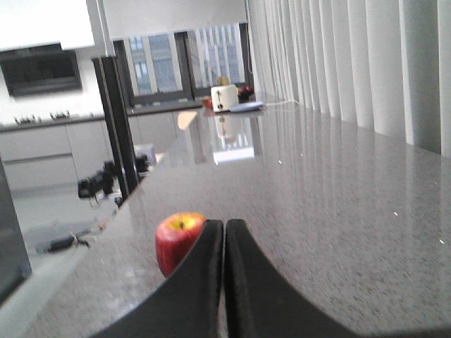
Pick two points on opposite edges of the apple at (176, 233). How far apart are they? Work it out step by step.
Actual size: about 6.3 cm
Opposite edges: (157, 261), (191, 212)
Apparent size = sqrt((191 - 157)^2 + (261 - 212)^2) = 60 px
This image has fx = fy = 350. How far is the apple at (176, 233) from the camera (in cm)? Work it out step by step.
Depth = focal length * actual size / apparent size = 350 * 6.3 / 60 = 36.8 cm
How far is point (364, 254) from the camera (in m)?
0.391
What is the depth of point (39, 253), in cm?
259.1
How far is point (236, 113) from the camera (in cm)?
211.9
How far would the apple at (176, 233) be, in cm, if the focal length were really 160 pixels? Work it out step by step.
Depth = focal length * actual size / apparent size = 160 * 6.3 / 60 = 16.8 cm
